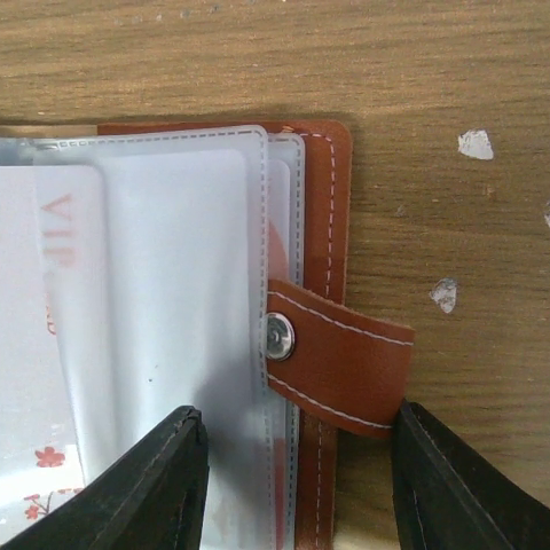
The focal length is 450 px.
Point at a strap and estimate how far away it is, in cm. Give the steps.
Position in the image: (346, 367)
Edge pixels: (309, 411), (348, 309)
Apparent size = sqrt((348 - 309)**2 + (411 - 309)**2) = 109 px
Physical size ~ 2.1 cm
Distance from the camera = focal length * physical size / apparent size = 450 * 2.1 / 109 = 8.7 cm
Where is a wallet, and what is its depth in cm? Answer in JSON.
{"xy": [194, 237], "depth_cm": 9.0}
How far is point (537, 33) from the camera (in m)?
0.087
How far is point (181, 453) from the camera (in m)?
0.081
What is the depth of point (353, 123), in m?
0.095
